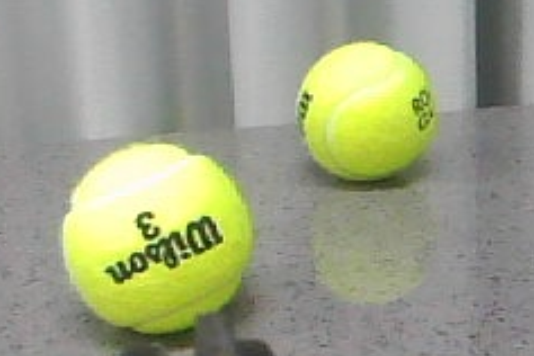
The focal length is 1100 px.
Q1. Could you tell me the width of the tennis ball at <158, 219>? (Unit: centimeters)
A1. 6.5 cm

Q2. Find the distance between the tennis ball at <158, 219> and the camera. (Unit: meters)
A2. 0.372 m

